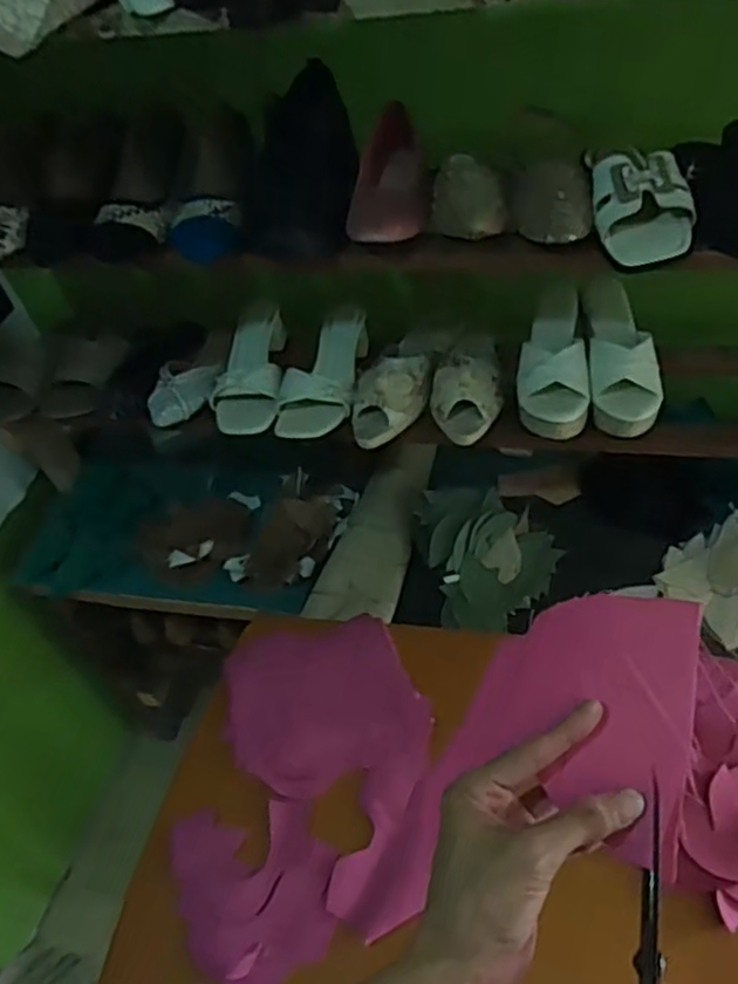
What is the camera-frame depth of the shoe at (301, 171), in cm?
81.0
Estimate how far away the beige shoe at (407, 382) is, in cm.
97.6
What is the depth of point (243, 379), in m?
1.007
